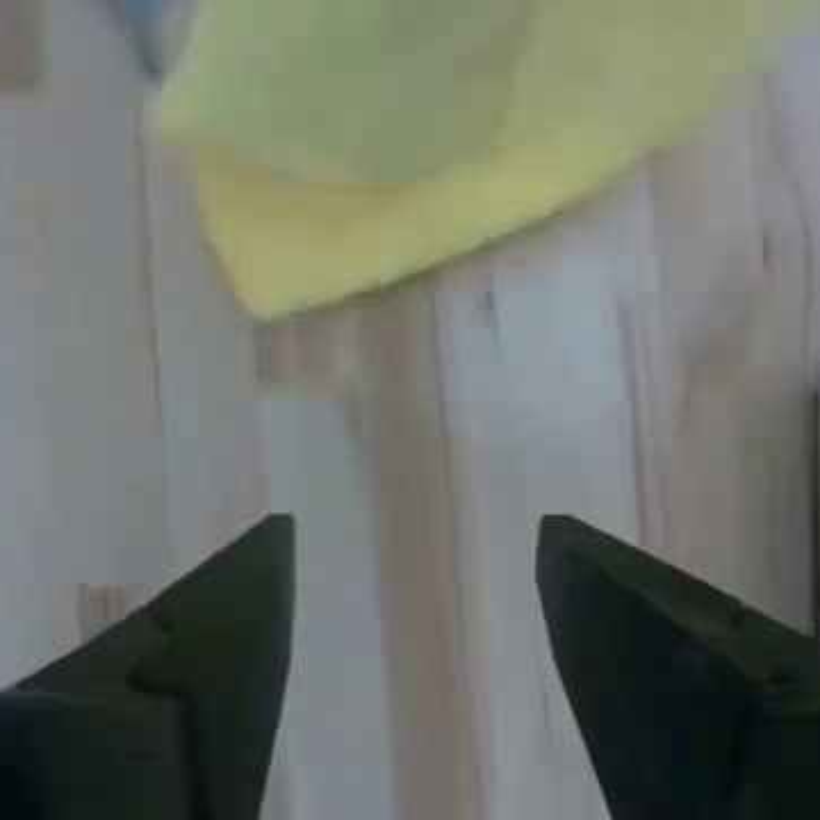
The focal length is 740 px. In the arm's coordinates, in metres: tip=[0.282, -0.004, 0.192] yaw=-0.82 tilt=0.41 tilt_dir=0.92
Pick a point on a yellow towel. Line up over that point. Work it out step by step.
Yellow towel: pixel (392, 126)
Spot straight below the gripper: (409, 481)
Gap right in the image ≈ -0.007 m
Gap up in the image ≈ 0.155 m
Image right, in the arm's axes = (cos(yaw), sin(yaw)) = (cos(-0.82), sin(-0.82)) = (0.682, -0.731)
Image up, in the arm's axes = (-sin(yaw), cos(yaw)) = (0.731, 0.682)
Move = gap right · image right + gap up · image up = -0.007 · (0.682, -0.731) + 0.155 · (0.731, 0.682) = (0.109, 0.111) m
Target = tip + move = (0.282, -0.004) + (0.109, 0.111) = (0.391, 0.107) m
Length of the move = √(0.109² + 0.111²) = 0.156 m
Already lined up (within 0.02 m)? 0.156 ≥ 0.02, so no
